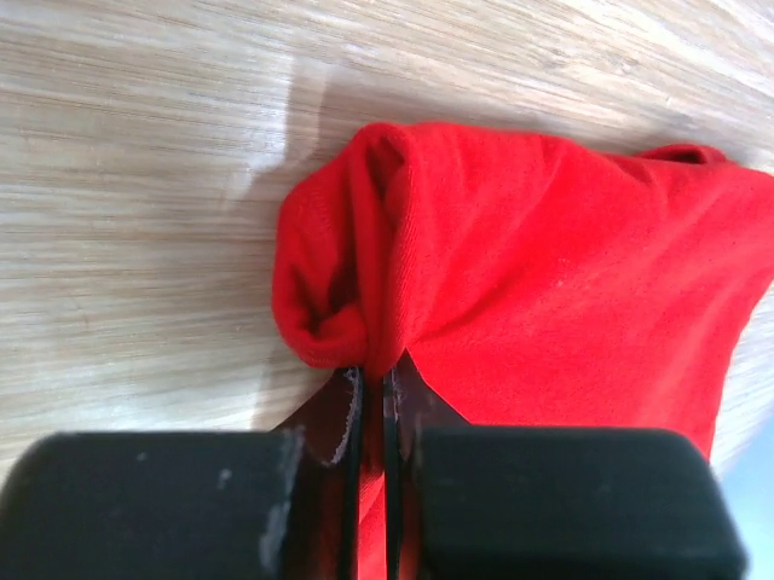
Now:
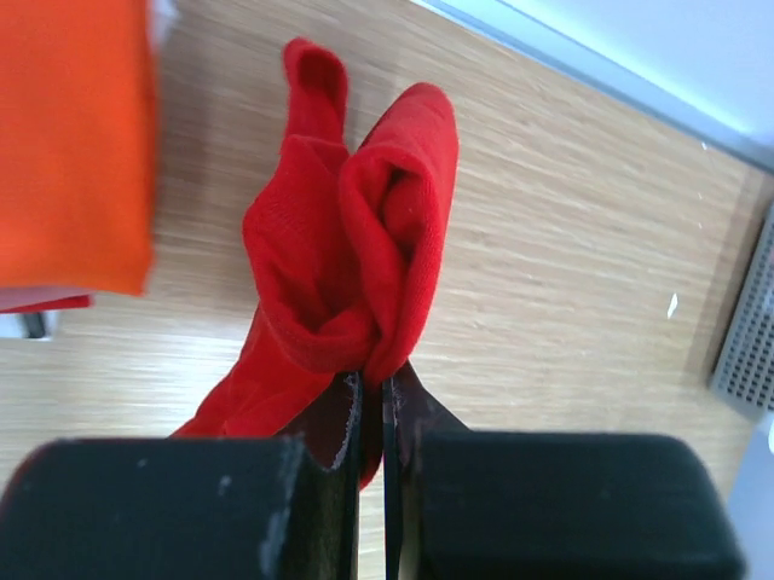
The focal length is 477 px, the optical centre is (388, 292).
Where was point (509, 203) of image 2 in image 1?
out of view
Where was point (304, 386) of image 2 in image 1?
moved
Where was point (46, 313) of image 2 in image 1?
out of view
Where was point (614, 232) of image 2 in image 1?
out of view
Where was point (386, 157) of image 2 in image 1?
moved
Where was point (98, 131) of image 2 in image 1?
out of view
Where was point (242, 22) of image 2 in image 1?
out of view
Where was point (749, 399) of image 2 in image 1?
out of view
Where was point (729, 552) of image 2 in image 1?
on the gripper
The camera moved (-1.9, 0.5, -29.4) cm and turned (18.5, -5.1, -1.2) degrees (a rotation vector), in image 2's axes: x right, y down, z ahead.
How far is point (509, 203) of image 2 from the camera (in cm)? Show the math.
Match in image 1: out of view, so can't triangulate
Depth ≈ 44.1 cm
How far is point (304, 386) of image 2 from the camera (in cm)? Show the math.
Match in image 1: it moved, so can't triangulate
Depth ≈ 14.9 cm
